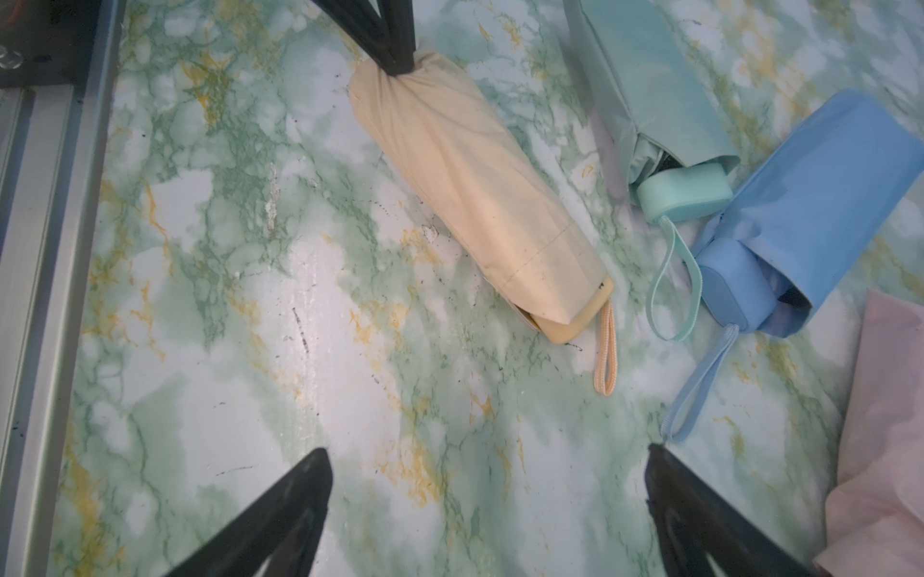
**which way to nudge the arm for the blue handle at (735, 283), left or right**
Right

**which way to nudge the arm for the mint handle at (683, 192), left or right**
Right

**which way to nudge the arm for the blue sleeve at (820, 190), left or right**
Right

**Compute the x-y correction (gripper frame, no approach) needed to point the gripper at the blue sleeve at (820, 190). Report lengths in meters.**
Right: 0.201m, then up: 0.048m

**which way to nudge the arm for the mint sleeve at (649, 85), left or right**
Right

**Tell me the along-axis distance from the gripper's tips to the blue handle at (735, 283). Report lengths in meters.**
About 0.105m

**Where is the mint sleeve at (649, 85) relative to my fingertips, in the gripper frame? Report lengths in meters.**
Right: 0.100m, then up: 0.100m, then forward: 0.163m

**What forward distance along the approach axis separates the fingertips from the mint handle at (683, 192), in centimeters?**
About 13.5cm

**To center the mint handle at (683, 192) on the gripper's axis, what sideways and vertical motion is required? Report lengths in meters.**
Right: 0.120m, then up: 0.046m

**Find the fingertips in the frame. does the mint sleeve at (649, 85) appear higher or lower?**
Higher

